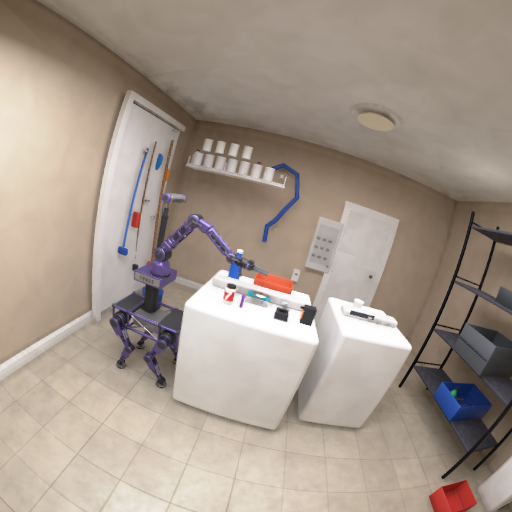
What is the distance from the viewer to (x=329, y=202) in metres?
3.38

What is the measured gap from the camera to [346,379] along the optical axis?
1568mm

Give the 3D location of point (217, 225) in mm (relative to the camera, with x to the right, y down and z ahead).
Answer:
(-587, -465, 3661)

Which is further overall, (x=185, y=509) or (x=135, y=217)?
(x=135, y=217)

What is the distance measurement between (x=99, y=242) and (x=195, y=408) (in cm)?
171.9

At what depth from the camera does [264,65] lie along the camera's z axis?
4.730 ft

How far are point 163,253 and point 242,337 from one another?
0.79m

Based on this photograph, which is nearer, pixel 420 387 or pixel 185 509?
pixel 185 509

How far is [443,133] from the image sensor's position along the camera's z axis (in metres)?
1.43

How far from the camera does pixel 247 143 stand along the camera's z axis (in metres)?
3.36

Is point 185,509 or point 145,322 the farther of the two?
point 145,322

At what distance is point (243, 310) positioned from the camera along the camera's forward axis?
4.993 feet

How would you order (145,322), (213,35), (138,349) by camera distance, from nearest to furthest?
(213,35)
(145,322)
(138,349)

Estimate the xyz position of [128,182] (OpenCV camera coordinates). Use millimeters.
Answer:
(-1317, -759, 2201)

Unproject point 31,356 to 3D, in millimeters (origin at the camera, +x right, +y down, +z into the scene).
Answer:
(-1895, 848, 1303)

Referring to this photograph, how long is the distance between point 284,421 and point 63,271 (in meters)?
2.32

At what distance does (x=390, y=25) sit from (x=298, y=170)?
8.854ft

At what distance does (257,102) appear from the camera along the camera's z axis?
2.24 meters

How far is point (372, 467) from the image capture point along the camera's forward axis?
4.063 ft

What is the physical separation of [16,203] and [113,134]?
107.4cm

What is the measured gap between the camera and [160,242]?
1797 mm

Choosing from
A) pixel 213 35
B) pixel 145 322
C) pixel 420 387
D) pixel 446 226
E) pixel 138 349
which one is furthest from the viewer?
pixel 446 226

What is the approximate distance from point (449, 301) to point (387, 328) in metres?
2.12
